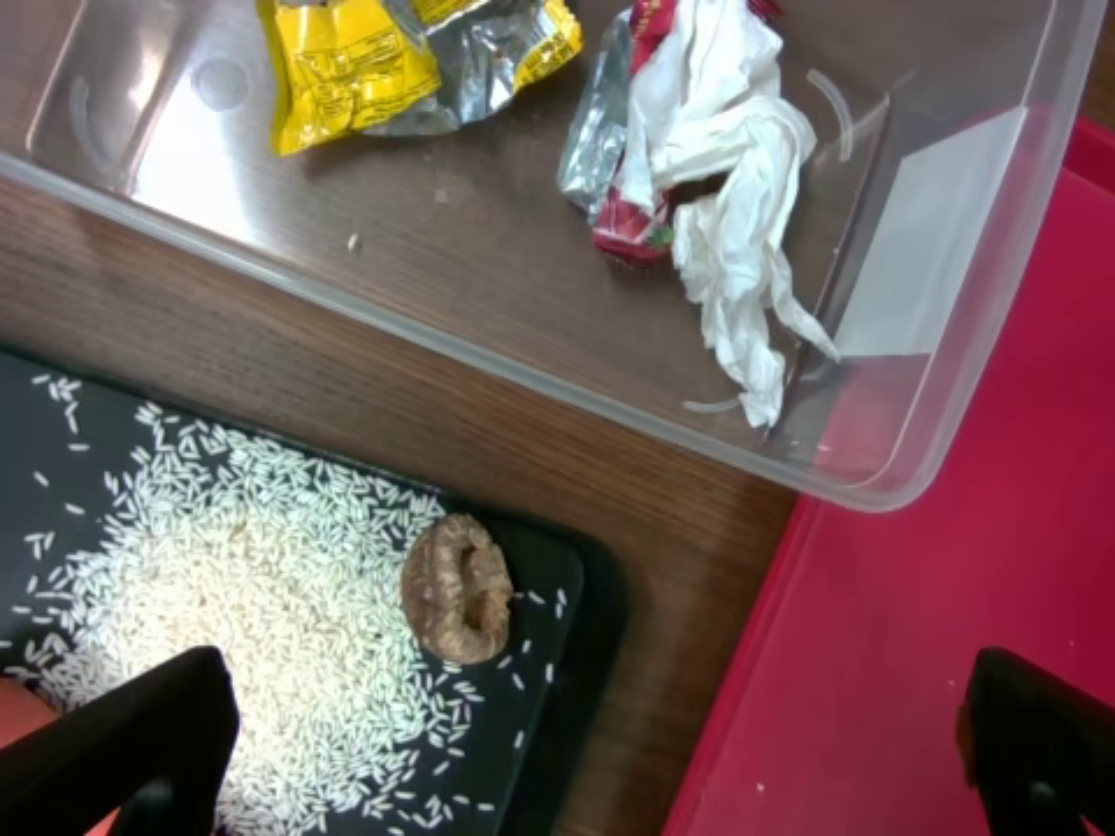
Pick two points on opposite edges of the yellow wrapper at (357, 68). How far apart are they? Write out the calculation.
True size ≈ 5.3 cm
Edges: (277, 77), (434, 61)
Size in the image = √((434 − 277)² + (77 − 61)²) = 158 px
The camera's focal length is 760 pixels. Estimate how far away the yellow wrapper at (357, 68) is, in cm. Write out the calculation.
Distance from the camera = focal length × true size ÷ size in the image = 760 × 5.3 ÷ 158 = 25.5 cm
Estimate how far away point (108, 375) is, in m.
0.26
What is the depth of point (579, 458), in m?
0.29
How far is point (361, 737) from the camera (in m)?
0.27
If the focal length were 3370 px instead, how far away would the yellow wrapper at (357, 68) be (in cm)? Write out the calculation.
Distance from the camera = focal length × true size ÷ size in the image = 3370 × 5.3 ÷ 158 = 113.0 cm
